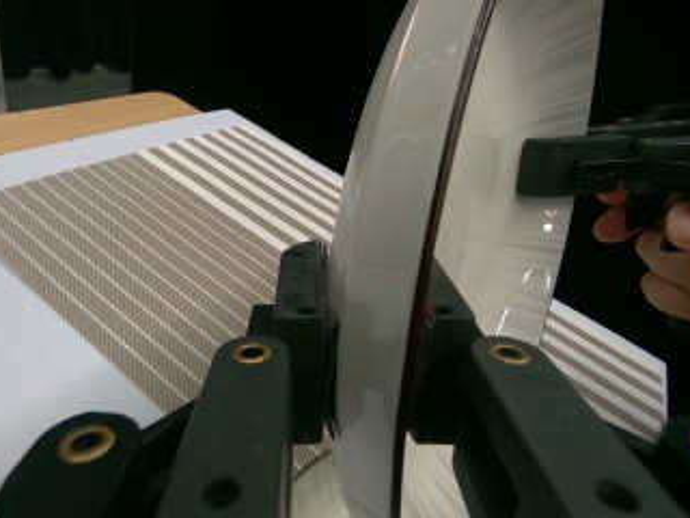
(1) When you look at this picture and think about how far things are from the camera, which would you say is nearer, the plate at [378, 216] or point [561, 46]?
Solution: The plate at [378, 216] is the nearer one.
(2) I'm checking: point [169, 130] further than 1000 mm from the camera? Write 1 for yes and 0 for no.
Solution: 0
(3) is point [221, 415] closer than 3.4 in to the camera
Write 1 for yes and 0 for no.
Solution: 1
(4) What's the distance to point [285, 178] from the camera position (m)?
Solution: Roughly 0.439 m from the viewpoint.
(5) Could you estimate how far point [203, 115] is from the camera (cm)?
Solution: I'd say 48.9 cm.
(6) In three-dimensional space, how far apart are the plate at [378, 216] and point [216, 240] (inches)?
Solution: Roughly 11.1 in in a straight line.
